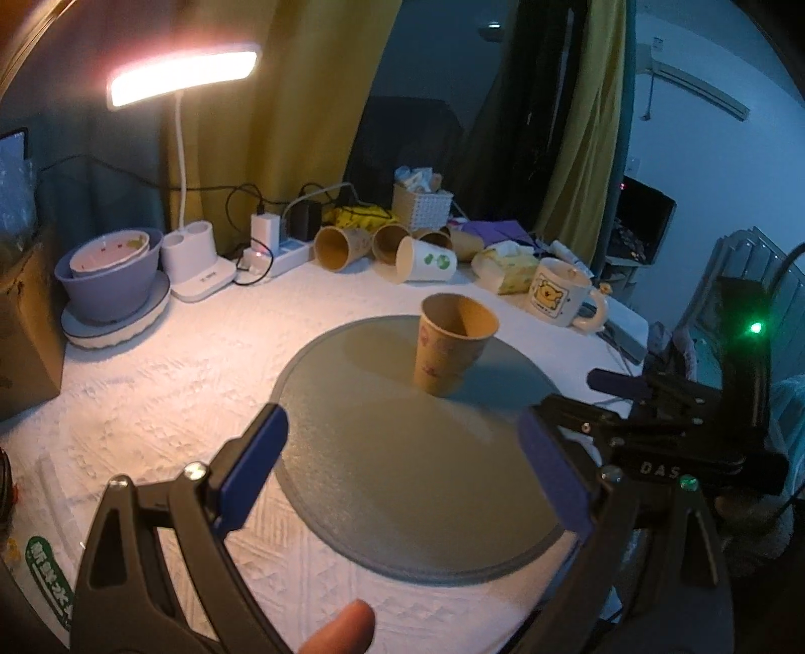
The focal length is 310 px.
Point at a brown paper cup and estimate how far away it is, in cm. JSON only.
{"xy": [443, 332], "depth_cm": 24.7}
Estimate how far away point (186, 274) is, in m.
0.356
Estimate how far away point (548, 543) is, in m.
0.177
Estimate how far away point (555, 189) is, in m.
1.003
